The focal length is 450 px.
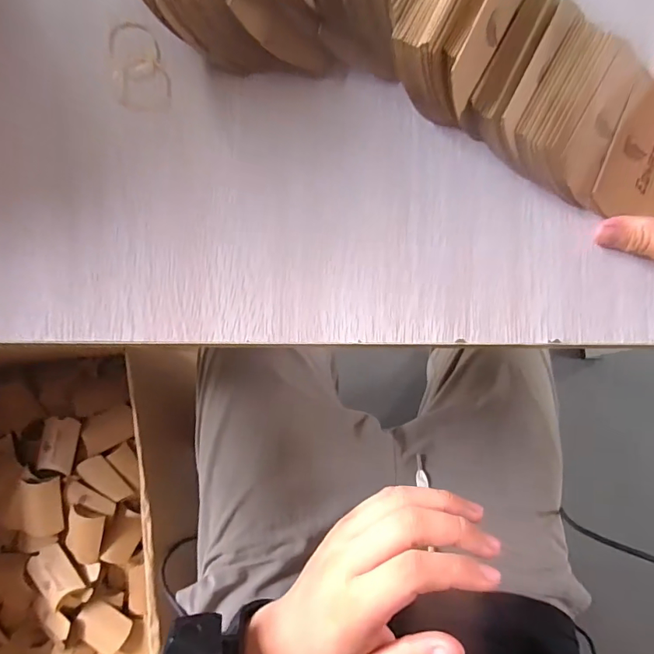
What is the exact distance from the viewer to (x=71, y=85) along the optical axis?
327mm

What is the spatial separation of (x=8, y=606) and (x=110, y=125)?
2.586 feet

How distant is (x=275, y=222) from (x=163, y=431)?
0.38 metres

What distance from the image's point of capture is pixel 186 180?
1.038 feet

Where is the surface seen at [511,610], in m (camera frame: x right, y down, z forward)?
(0.180, 0.278, 0.395)

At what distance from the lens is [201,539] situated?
1.537 ft

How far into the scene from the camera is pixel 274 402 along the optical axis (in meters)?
0.47

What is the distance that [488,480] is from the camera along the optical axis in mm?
457

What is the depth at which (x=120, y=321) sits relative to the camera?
30.2cm

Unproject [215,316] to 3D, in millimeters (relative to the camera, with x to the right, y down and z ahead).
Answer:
(-69, -4, 299)

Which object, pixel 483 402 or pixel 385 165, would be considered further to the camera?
pixel 483 402

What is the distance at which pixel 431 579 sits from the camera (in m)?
0.20

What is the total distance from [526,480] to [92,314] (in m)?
0.42

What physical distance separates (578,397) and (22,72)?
0.96 meters

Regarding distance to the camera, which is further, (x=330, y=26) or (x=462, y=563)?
(x=330, y=26)

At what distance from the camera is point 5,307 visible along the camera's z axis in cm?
30.8

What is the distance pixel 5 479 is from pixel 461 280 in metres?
0.74

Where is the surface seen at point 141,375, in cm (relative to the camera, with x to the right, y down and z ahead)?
(-22.0, 6.2, 56.8)

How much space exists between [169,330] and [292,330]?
0.08 meters

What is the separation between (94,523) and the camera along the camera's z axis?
2.292ft

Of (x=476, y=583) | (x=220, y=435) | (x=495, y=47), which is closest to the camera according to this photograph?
(x=476, y=583)

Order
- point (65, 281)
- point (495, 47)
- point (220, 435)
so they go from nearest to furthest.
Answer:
point (495, 47) → point (65, 281) → point (220, 435)

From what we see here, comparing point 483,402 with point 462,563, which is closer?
point 462,563
